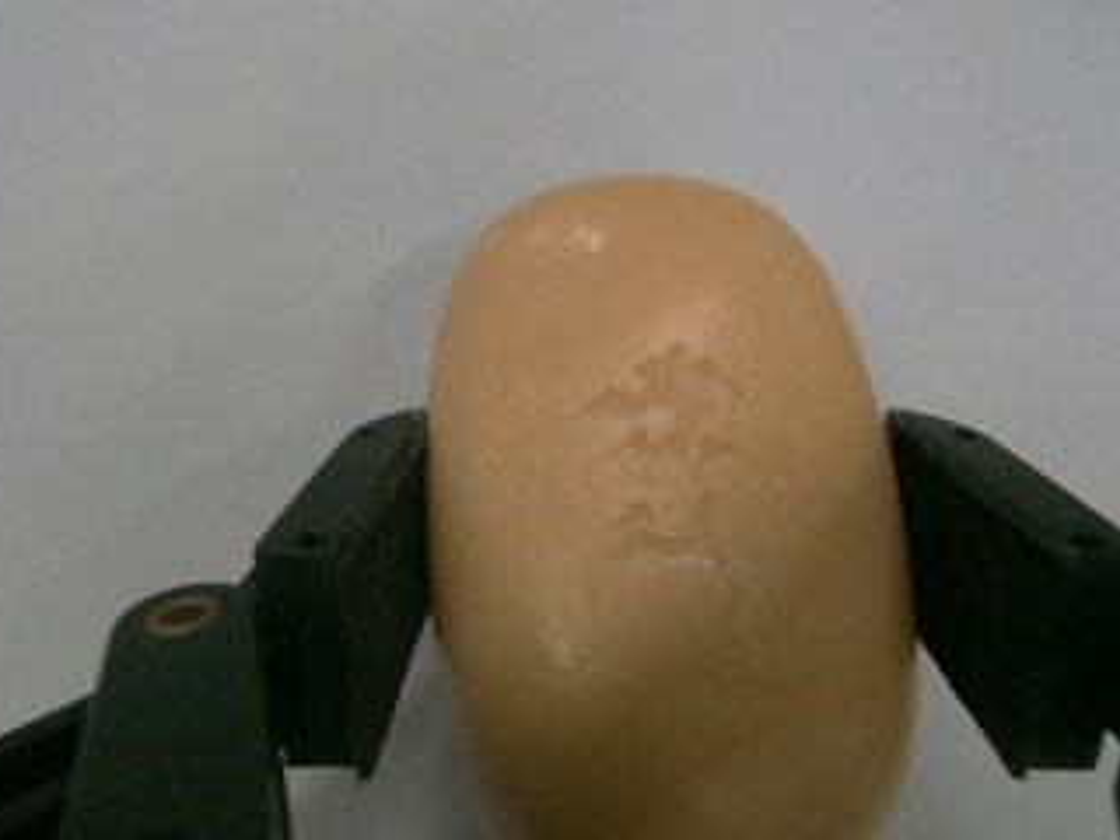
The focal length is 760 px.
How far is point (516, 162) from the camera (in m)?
0.146
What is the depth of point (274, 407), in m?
0.128
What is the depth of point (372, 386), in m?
0.130
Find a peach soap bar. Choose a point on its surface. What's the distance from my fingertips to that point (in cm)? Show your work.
Where the fingertips would meet: at (642, 470), depth: about 11.4 cm
Peach soap bar: at (666, 544), depth: about 7.8 cm
Forward = object depth - fingertip depth = 7.8 - 11.4 = -3.6 cm
Right of the fingertips: about 0.0 cm
Down from the fingertips: about 0.5 cm
Distance = sqrt(forward^2 + right^2 + down^2) = sqrt((-3.6)^2 + 0.0^2 + 0.5^2) = 3.6 cm
